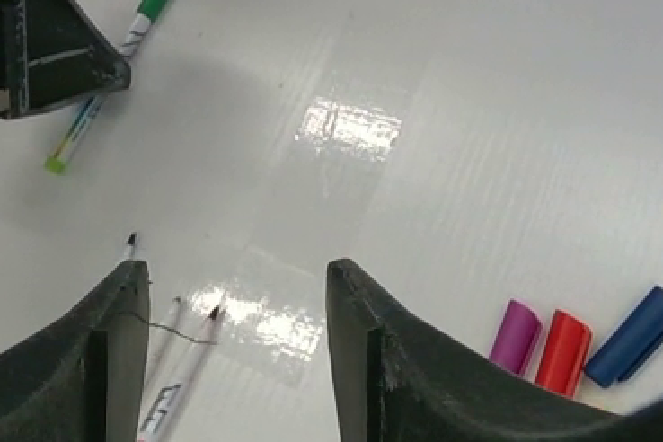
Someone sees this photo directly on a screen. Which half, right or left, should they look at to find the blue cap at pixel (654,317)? right
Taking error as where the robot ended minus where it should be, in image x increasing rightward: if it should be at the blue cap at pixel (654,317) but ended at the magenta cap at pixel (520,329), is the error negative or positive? negative
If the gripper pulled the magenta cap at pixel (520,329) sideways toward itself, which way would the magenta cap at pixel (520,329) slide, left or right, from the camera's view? left
